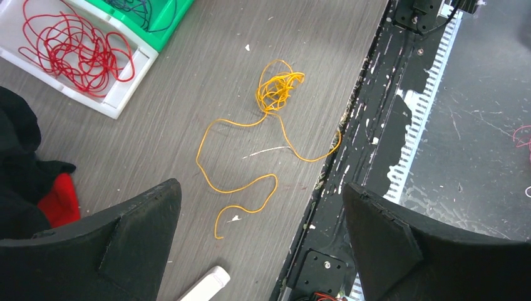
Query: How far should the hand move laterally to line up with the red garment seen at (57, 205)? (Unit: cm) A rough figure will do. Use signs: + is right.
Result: -31
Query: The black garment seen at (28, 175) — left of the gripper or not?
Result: Yes
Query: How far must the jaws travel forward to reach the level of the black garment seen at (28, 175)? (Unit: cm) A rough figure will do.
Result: 14
